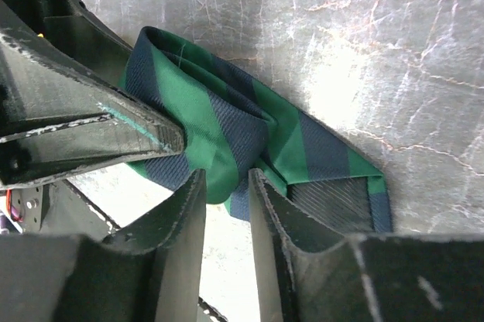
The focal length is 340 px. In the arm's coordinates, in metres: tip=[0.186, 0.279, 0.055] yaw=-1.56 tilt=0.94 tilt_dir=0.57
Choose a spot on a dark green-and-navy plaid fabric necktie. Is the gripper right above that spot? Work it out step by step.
Dark green-and-navy plaid fabric necktie: at (249, 131)
Spot straight below the gripper: (243, 169)
Gap right in the picture: about 0.002 m
Gap up in the picture: about 0.018 m
Picture right, in the arm's axes = (cos(yaw), sin(yaw)) = (cos(-1.56), sin(-1.56)) = (0.011, -1.000)
Picture up, in the arm's axes = (-sin(yaw), cos(yaw)) = (1.000, 0.011)
Move = gap right * picture right + gap up * picture up = 0.002 * (0.011, -1.000) + 0.018 * (1.000, 0.011) = (0.018, -0.002) m
New position = tip + move = (0.186, 0.279) + (0.018, -0.002) = (0.204, 0.277) m
Length of the move = sqrt(0.018^2 + (-0.002)^2) = 0.018 m
Lined up (within 0.02 m)? 0.018 < 0.02, so yes
